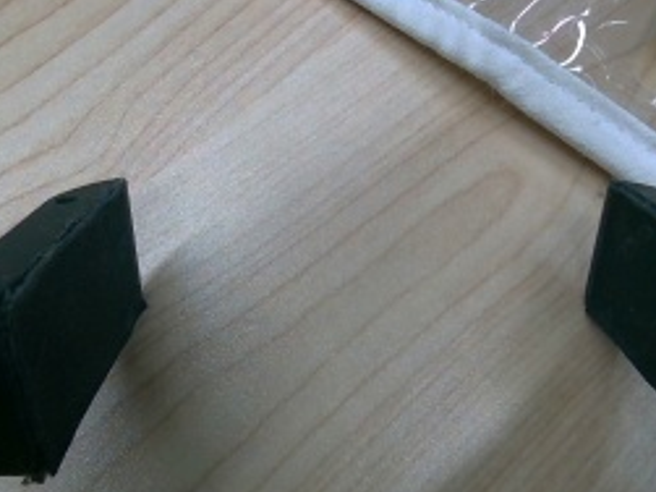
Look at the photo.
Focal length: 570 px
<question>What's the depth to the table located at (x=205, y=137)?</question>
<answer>11.4 cm</answer>
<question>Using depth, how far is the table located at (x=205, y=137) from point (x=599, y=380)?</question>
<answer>8.6 cm</answer>
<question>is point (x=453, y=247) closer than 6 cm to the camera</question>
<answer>Nope</answer>
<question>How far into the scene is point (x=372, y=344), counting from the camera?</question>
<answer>9.9 cm</answer>
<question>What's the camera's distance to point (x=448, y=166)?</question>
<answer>11.3 cm</answer>
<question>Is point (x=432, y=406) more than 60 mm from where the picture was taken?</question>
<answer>Yep</answer>
